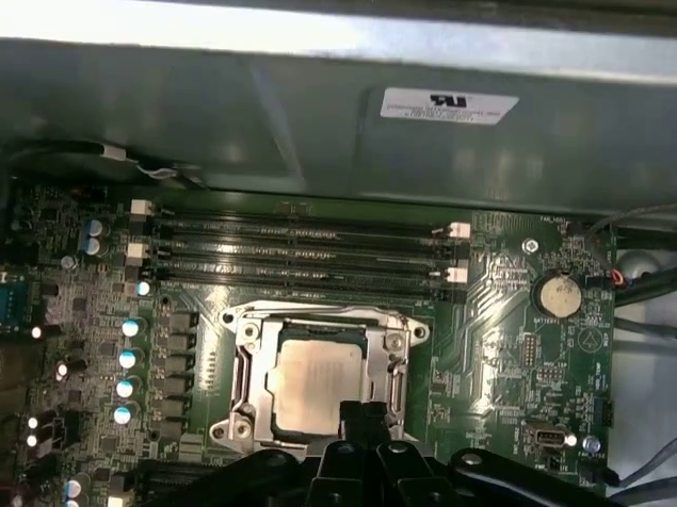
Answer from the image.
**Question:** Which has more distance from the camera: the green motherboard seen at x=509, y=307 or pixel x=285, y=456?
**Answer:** the green motherboard seen at x=509, y=307

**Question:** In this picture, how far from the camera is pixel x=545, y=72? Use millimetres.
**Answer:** 63mm

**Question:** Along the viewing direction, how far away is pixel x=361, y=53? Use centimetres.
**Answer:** 6.3cm

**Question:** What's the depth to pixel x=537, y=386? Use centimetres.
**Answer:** 20.6cm

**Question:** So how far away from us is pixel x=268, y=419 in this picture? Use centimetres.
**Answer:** 19.7cm

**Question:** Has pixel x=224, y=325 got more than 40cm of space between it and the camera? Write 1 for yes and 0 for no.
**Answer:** 0

